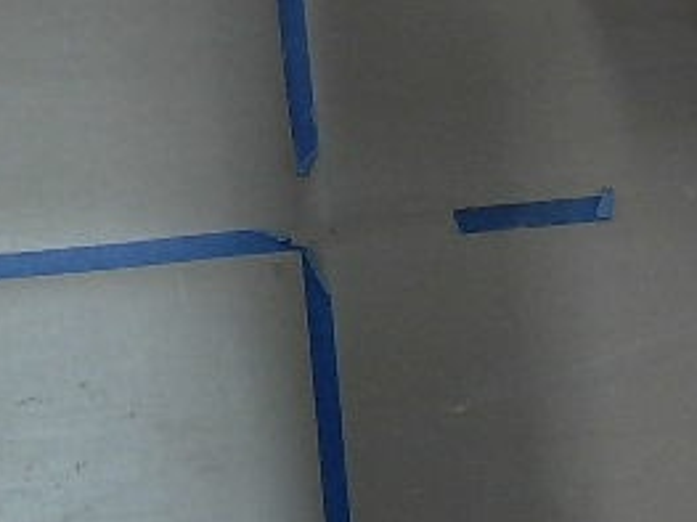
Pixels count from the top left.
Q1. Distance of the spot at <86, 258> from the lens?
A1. 47.5 cm

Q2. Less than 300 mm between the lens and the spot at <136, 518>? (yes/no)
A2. no

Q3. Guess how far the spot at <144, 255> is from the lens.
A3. 47.8 cm

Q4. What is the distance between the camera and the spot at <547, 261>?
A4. 49.4 cm

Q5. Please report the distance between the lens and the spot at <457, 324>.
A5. 49.5 cm

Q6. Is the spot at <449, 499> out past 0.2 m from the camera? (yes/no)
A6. yes

